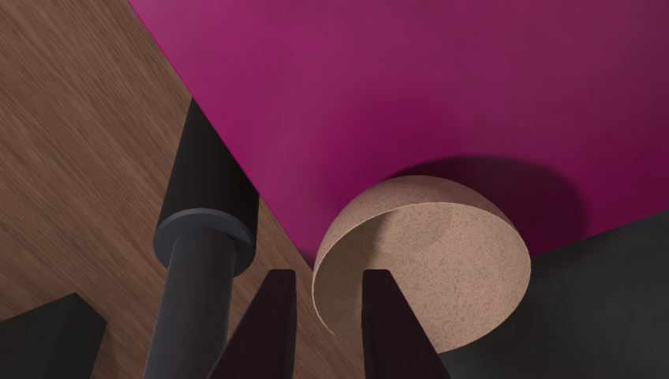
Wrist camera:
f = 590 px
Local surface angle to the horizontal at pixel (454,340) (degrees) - 86°
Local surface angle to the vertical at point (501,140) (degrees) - 90°
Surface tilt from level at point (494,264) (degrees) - 65°
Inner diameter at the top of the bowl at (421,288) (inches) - 7 in
